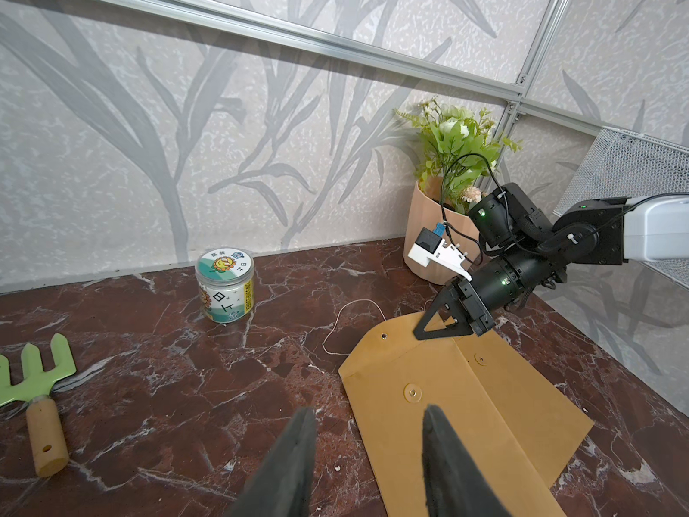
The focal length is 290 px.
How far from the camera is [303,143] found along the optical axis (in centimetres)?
59.6

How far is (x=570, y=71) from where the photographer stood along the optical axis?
2.126 feet

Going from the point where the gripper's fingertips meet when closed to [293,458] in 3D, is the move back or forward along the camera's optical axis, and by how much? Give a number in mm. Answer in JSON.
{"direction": "back", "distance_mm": 20}

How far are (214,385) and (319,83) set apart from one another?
19.88 inches

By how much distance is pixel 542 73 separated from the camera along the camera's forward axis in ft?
2.30

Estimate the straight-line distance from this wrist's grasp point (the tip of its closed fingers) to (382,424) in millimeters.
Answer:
334

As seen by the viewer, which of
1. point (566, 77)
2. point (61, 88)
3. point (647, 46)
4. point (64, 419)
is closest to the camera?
point (64, 419)

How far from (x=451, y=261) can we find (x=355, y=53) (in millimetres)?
385

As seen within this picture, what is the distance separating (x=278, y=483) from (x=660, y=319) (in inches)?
32.98

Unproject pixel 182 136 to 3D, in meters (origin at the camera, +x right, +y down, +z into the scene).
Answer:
(-0.265, -0.188, 0.501)

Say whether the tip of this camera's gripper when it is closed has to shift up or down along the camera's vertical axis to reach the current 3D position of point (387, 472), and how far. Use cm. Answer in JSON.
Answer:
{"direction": "down", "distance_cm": 19.5}

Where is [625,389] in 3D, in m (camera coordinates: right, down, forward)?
(0.542, 0.235, 0.513)

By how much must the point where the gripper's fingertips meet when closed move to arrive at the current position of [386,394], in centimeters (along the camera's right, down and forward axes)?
(5.3, 13.0, 31.1)

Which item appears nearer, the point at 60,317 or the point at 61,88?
the point at 61,88

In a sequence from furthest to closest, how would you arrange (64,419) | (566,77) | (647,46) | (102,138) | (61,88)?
(566,77) → (647,46) → (102,138) → (61,88) → (64,419)

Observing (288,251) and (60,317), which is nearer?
(60,317)

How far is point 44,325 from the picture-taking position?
446 millimetres

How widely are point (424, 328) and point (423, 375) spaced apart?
63 mm

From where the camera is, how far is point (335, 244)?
0.77 m

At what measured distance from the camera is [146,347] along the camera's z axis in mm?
441

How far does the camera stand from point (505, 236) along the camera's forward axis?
36.0cm

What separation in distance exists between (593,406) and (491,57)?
726mm

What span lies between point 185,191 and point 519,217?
0.55 meters

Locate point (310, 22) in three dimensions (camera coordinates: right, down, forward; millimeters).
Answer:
(-55, -367, 486)

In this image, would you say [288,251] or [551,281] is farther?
[288,251]

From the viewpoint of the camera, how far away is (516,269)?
354mm

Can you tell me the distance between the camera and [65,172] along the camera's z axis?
46.2 centimetres
